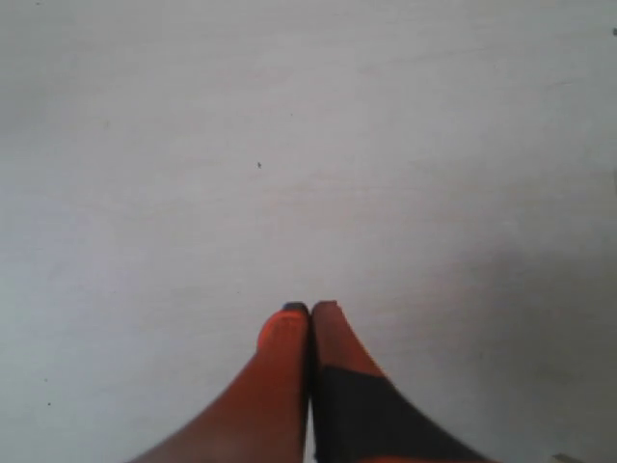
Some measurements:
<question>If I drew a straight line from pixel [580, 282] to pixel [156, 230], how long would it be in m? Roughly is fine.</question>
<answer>Somewhere around 0.22 meters.</answer>
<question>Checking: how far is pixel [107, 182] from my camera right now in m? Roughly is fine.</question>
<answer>0.24 meters or so.</answer>
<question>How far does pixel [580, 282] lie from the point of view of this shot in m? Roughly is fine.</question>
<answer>I'd say 0.25 meters.</answer>
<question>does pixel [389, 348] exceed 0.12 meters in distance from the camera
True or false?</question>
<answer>true</answer>
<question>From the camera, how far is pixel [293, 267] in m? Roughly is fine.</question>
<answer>Roughly 0.24 meters from the viewpoint.</answer>
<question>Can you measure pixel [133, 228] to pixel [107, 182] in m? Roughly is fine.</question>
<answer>Around 0.03 meters.</answer>
